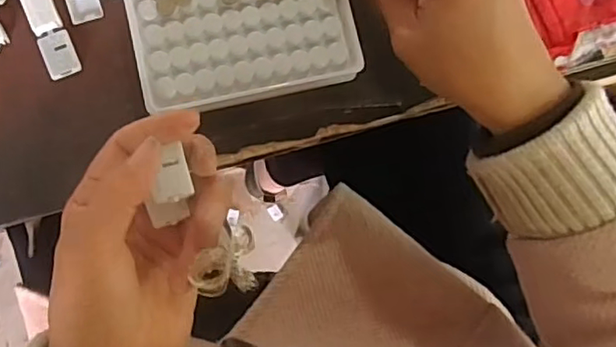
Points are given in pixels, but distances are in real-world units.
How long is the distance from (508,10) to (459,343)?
230 millimetres

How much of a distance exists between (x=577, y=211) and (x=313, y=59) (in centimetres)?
15.8

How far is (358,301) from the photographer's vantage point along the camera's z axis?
0.43 m

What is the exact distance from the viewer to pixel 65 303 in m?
0.25

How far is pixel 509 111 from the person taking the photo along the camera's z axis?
0.31 meters

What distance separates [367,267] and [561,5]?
0.714 feet

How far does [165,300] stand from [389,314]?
0.20 m

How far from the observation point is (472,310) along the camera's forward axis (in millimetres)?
429

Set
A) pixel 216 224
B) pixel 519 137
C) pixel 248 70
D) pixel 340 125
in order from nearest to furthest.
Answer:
pixel 216 224 → pixel 519 137 → pixel 248 70 → pixel 340 125

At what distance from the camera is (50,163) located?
13.41 inches

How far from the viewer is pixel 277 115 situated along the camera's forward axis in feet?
1.20

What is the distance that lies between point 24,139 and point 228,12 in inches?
5.72

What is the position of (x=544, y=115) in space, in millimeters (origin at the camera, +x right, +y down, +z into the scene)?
(114, -30, 305)

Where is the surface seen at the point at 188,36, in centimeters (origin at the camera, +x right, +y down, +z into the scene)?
(-7.1, -8.1, 33.5)

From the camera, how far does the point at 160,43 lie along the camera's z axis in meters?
0.33

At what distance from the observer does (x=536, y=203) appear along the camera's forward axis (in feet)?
1.05

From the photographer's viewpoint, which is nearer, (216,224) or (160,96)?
(216,224)

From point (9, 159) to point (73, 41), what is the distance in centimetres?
8.2

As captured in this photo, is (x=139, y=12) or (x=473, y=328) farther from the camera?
(x=473, y=328)

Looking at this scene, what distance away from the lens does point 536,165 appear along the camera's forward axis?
1.014 feet

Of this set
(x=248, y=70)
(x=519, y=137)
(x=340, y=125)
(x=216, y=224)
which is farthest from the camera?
(x=340, y=125)

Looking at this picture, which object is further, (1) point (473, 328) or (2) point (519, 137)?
(1) point (473, 328)

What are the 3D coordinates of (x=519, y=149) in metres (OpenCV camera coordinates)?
(0.104, -0.013, 0.309)
